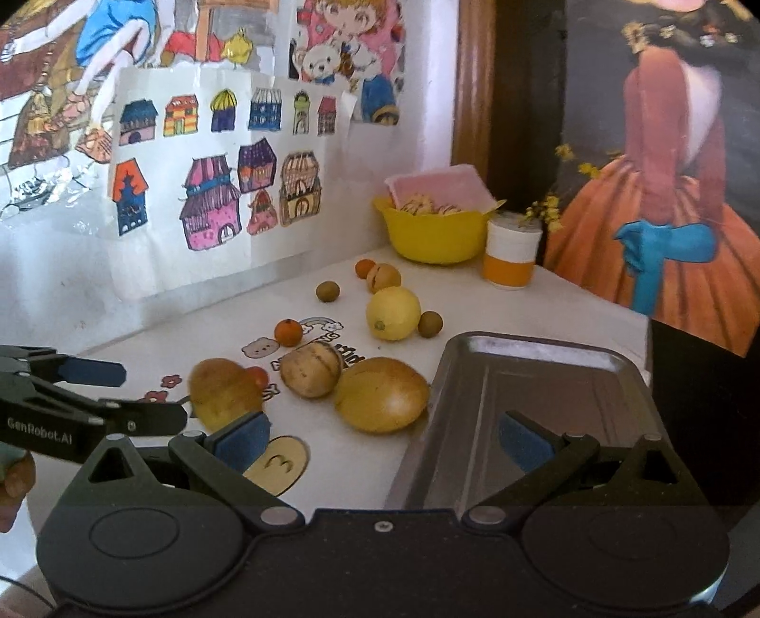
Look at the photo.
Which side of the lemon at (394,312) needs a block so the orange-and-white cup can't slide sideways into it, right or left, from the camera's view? right
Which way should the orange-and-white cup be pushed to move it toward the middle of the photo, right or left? left
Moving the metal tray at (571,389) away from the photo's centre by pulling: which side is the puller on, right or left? right
